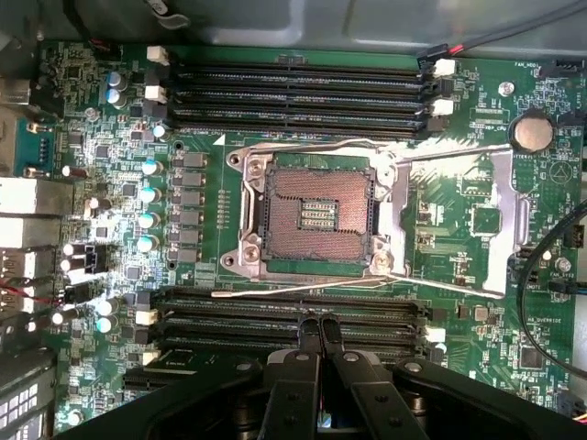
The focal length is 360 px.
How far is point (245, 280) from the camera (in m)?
0.198
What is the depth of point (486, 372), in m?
0.195
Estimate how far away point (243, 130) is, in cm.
19.7
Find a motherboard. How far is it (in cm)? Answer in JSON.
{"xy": [231, 171], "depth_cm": 19.8}
